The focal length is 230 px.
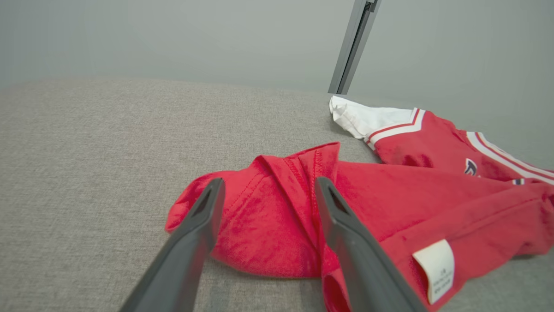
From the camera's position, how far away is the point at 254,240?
0.429ft

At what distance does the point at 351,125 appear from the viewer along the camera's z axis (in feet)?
0.846

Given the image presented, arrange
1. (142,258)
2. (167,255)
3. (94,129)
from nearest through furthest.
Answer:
(167,255) < (142,258) < (94,129)

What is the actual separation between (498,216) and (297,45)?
0.548 m

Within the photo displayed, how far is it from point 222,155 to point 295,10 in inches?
18.87

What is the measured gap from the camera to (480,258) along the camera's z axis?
0.474 feet

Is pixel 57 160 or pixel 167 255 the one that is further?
pixel 57 160

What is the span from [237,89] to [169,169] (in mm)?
203

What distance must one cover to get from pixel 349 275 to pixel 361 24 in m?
0.660

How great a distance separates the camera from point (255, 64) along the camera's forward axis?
59.8 cm

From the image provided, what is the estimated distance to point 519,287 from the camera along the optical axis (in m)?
0.152

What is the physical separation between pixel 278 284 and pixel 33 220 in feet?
0.538

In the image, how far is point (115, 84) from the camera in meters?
0.314

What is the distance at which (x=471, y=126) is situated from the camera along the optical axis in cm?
37.3

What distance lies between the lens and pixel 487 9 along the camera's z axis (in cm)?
56.5

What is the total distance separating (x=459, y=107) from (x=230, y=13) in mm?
771

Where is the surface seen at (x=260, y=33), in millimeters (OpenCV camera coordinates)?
(-40, -299, 552)

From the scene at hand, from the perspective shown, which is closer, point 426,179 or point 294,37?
point 426,179

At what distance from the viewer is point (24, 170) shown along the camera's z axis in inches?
6.71

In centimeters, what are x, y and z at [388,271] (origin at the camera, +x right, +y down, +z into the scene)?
(3.0, 3.1, 6.2)

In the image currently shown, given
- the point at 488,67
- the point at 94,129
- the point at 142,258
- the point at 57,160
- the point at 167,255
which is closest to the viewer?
the point at 167,255

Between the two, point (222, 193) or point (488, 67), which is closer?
point (222, 193)

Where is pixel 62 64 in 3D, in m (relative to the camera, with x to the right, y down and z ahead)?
(-0.530, -0.226, 0.533)
